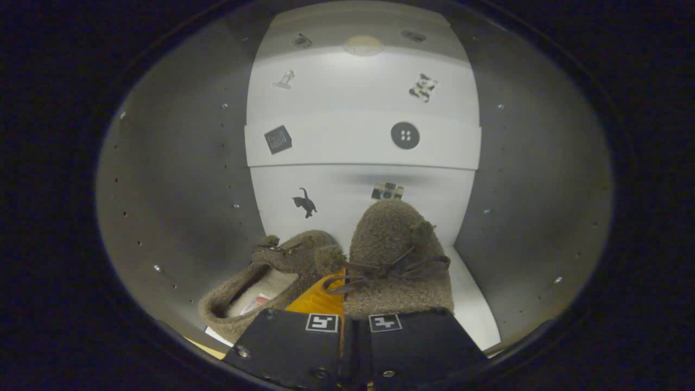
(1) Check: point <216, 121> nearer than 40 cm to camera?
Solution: yes
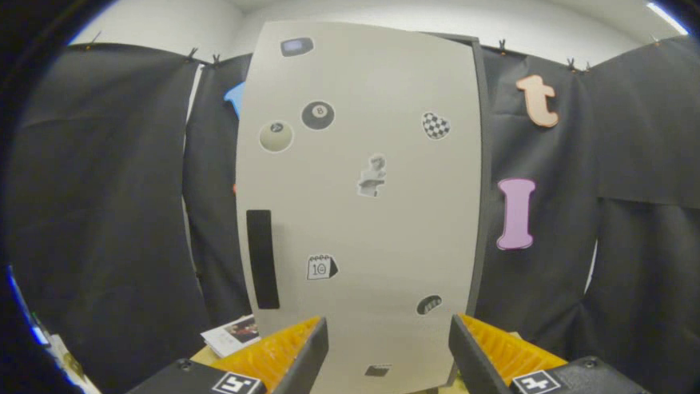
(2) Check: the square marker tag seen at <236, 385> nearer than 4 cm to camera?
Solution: no
